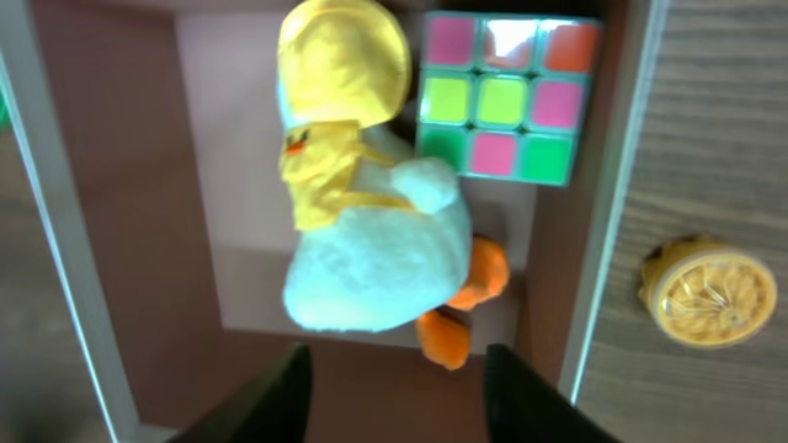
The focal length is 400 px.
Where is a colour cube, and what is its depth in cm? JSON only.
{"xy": [504, 95], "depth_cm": 14.0}
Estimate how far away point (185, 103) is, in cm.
21.5
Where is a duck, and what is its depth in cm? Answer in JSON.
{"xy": [379, 267], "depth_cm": 14.8}
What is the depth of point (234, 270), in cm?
24.8
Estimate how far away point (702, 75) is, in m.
0.177
